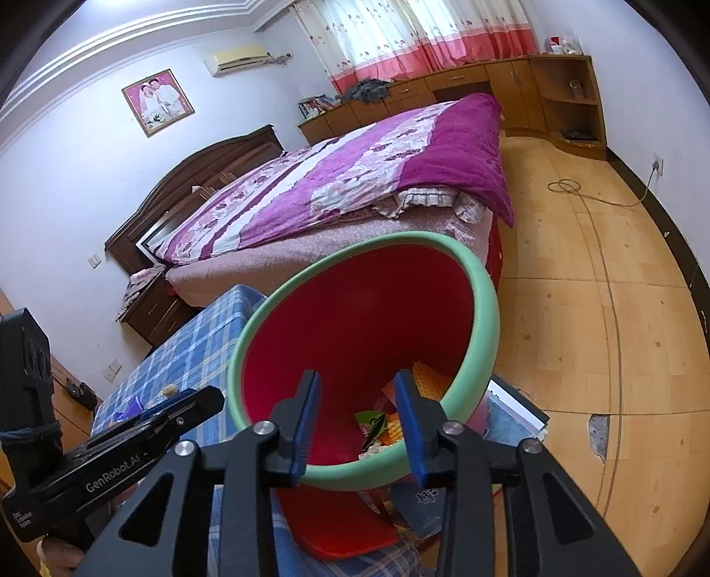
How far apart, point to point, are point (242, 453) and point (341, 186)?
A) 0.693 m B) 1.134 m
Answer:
A)
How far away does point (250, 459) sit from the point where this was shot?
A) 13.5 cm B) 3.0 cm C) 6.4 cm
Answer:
C)
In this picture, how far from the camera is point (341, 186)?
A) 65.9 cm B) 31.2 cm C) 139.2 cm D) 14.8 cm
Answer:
A)
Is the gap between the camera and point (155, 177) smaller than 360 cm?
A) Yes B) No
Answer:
A)
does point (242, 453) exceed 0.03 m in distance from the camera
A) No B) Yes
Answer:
B)
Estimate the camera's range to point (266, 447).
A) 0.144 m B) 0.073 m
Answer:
B)
